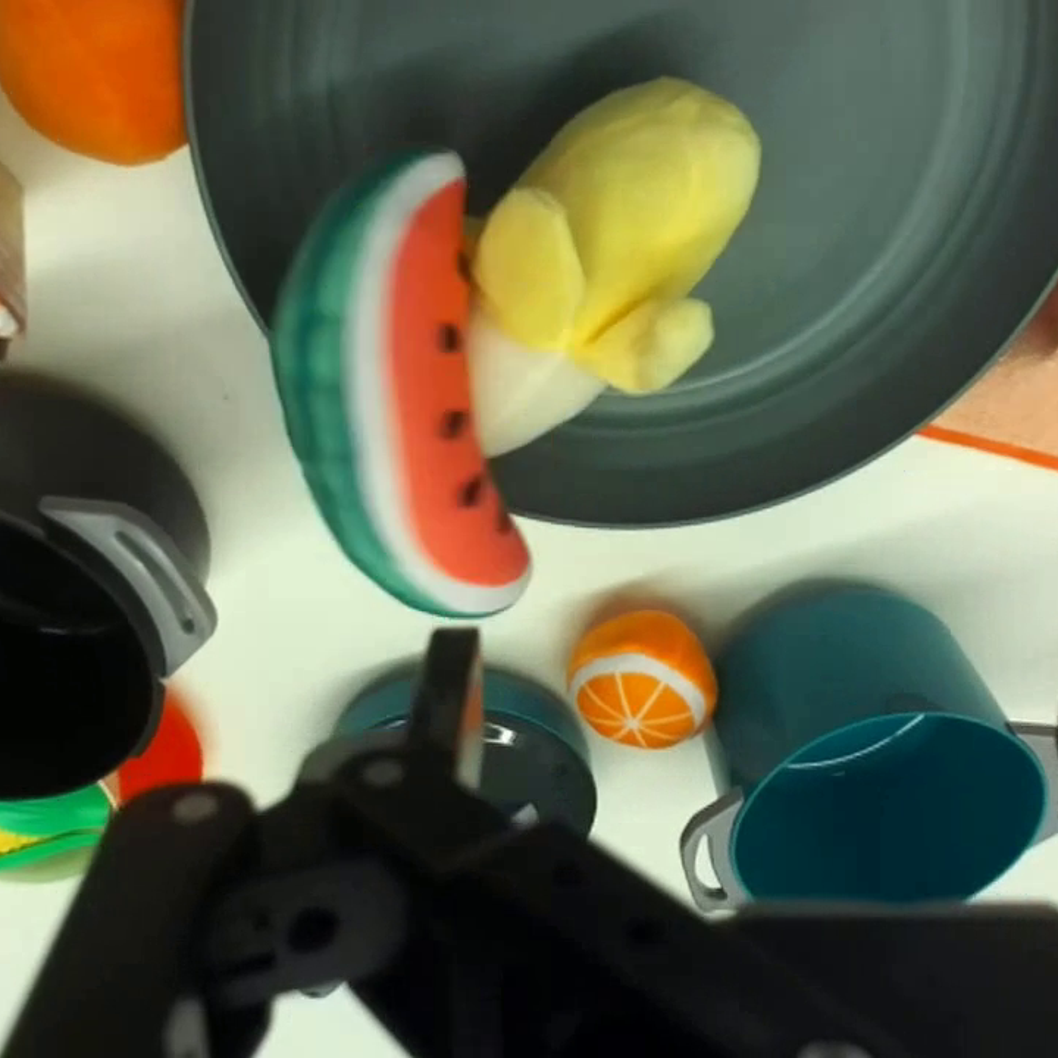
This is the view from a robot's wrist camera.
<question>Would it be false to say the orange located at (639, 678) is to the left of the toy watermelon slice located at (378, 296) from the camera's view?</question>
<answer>yes</answer>
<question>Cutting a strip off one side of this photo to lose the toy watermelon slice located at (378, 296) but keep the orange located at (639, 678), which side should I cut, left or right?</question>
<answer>left</answer>
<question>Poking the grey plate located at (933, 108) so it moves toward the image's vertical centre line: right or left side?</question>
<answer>right</answer>
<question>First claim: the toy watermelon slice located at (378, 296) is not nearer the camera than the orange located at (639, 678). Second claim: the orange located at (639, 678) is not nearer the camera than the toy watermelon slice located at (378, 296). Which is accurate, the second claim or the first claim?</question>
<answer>the second claim</answer>
